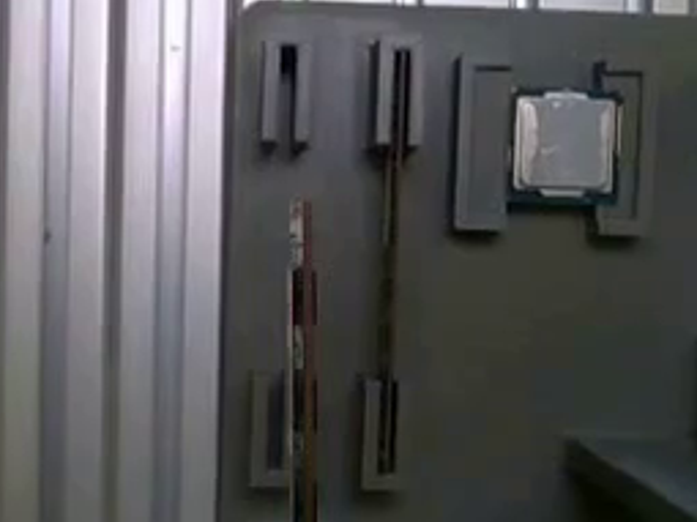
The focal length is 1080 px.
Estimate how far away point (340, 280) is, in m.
0.361
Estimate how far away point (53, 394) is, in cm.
37.1
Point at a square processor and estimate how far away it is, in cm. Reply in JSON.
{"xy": [561, 129], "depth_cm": 34.7}
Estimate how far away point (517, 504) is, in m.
0.365
